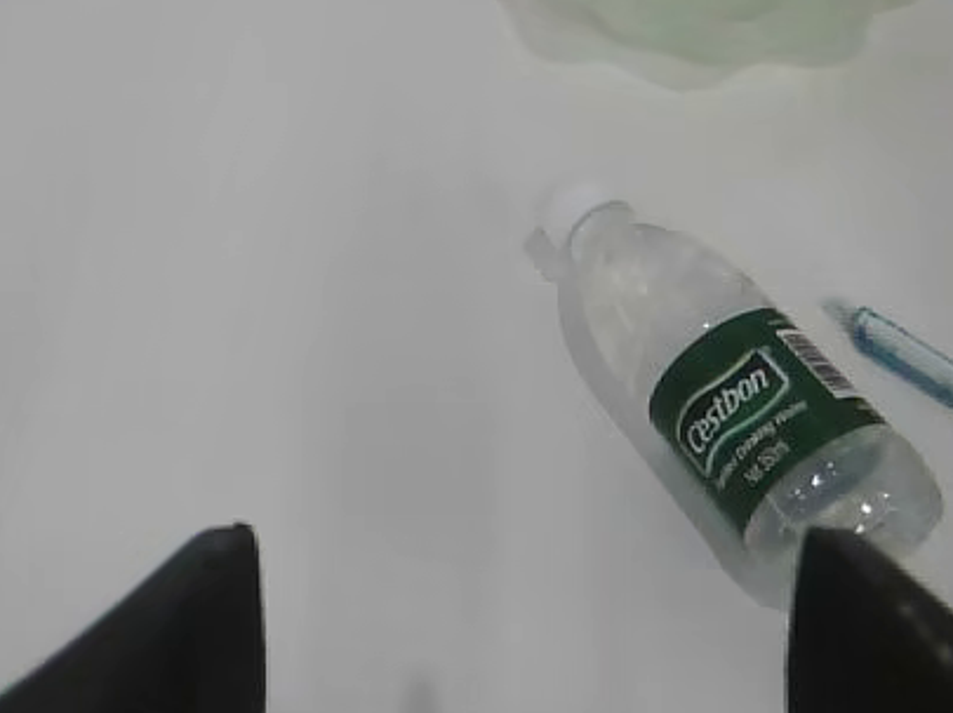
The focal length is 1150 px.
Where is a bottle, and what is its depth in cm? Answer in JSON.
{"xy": [770, 427], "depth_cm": 35.1}
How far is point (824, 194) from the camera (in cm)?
49.2
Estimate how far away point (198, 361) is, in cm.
44.2
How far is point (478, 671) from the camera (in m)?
0.36
